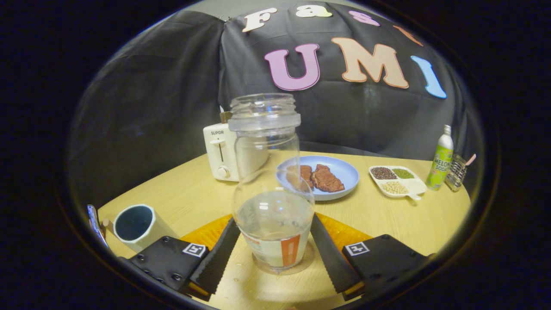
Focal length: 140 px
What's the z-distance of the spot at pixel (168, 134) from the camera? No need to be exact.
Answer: 62 centimetres
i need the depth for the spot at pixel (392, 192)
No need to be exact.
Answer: 23 centimetres
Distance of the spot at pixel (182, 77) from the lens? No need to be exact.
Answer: 58 centimetres
